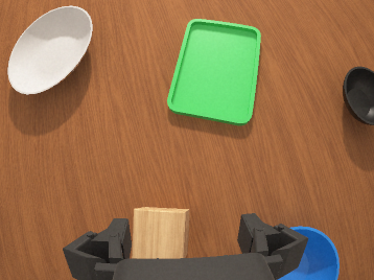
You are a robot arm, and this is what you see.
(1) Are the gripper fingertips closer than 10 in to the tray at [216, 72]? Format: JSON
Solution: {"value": true}
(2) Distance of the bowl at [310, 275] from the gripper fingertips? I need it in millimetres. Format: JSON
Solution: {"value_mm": 201}
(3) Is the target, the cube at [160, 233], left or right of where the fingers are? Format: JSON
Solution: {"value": "left"}
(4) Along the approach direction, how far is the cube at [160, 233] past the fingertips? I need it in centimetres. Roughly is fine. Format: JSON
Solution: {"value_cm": 6}
